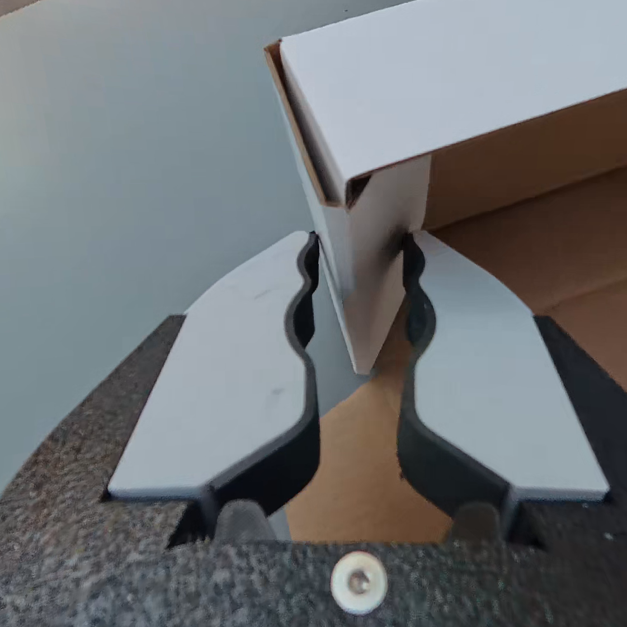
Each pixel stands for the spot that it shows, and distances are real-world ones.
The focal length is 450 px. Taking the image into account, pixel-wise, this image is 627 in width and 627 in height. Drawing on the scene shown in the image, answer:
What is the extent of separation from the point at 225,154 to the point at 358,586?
201mm

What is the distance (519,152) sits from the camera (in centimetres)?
15.3

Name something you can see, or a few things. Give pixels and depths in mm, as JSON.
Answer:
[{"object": "grey table", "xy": [57, 173], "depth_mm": 223}, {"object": "box", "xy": [551, 62], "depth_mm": 87}]

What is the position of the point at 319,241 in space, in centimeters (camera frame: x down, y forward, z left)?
(-2.0, 12.2, -0.2)

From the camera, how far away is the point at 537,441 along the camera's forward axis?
0.219ft

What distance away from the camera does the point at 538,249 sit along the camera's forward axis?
0.185 meters

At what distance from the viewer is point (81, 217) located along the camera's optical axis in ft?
0.706

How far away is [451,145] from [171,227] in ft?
0.508

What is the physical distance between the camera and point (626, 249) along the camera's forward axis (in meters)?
0.181

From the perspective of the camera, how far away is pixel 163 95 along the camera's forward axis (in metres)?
0.230

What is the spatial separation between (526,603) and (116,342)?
0.182 metres

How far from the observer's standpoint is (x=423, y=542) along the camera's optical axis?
0.163 meters

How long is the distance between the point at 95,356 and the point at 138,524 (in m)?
0.148

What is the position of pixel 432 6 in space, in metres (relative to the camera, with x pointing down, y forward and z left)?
(-0.073, 0.098, -0.028)

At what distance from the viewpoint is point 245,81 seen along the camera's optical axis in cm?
22.8
